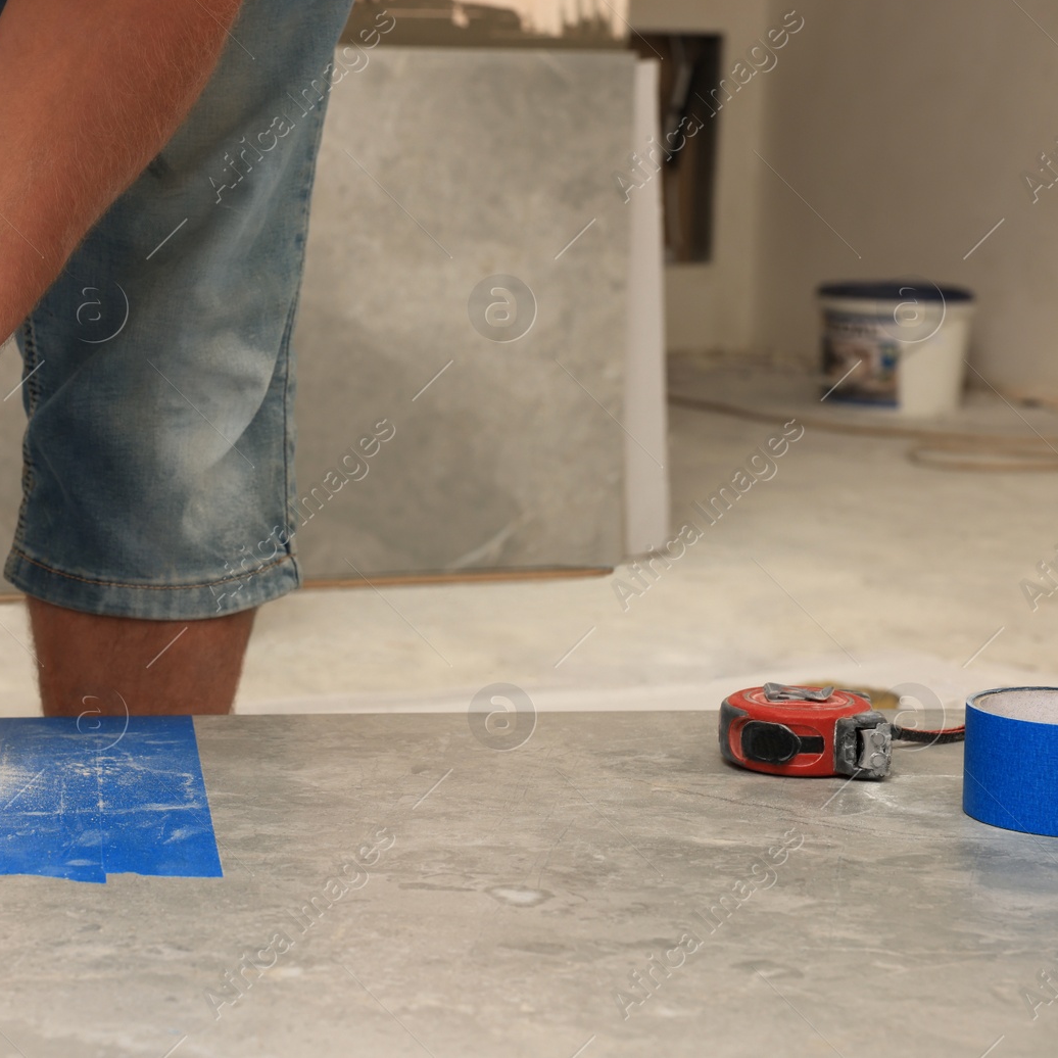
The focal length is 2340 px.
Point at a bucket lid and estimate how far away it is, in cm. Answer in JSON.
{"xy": [895, 290], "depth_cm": 388.4}
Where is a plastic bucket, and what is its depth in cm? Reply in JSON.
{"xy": [895, 344], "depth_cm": 390.1}
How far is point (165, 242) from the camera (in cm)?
140.0
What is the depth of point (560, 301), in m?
2.483
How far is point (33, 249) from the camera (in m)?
1.193
